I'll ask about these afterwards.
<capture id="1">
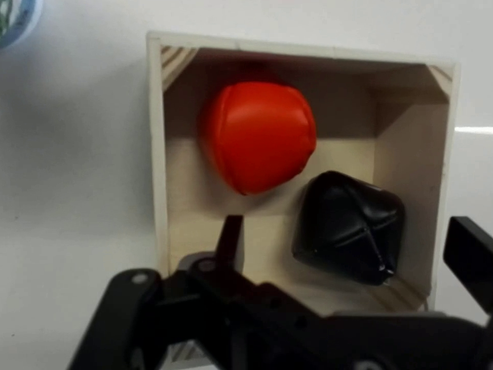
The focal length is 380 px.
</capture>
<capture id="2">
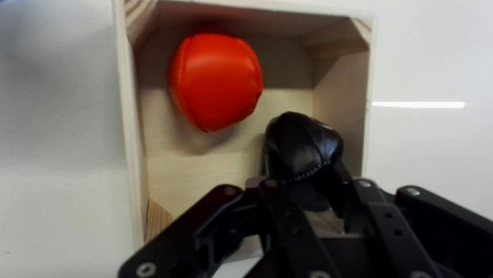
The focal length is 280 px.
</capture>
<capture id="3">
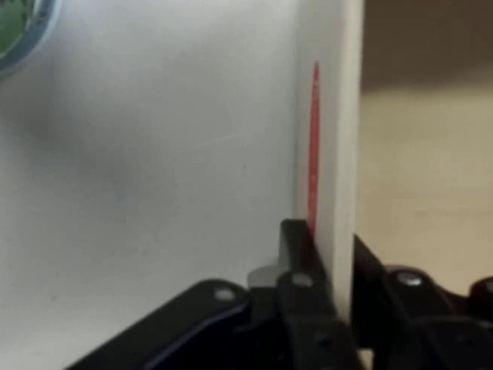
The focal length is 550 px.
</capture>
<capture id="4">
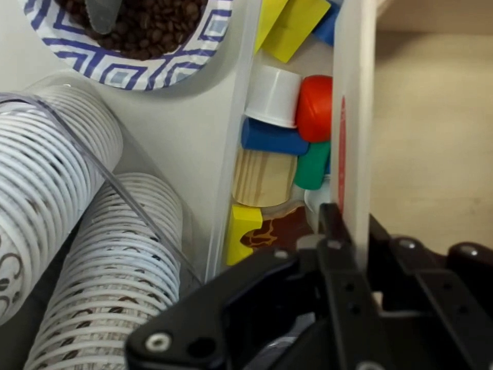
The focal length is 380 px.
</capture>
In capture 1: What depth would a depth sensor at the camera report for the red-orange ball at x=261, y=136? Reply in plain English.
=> 16.2 cm, roughly.
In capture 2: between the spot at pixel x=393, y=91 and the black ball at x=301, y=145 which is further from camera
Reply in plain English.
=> The spot at pixel x=393, y=91 sits farther back.
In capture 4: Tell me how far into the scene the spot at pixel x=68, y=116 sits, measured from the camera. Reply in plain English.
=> That's 28.6 cm.
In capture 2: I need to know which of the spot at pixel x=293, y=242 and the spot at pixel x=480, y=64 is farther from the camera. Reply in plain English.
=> The spot at pixel x=480, y=64 is deeper.
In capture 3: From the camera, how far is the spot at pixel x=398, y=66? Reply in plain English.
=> About 19.6 cm from the camera.
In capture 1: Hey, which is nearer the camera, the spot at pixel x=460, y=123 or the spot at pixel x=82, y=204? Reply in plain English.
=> The spot at pixel x=82, y=204.
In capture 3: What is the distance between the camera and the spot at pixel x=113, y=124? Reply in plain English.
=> 18.2 cm, roughly.
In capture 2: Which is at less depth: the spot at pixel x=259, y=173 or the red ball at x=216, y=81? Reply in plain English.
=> That's the red ball at x=216, y=81.
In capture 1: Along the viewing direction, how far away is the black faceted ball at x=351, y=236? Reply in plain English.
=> Maybe 17.8 cm.
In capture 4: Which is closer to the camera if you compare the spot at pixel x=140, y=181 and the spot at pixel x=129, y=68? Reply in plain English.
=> The spot at pixel x=129, y=68 is closest.
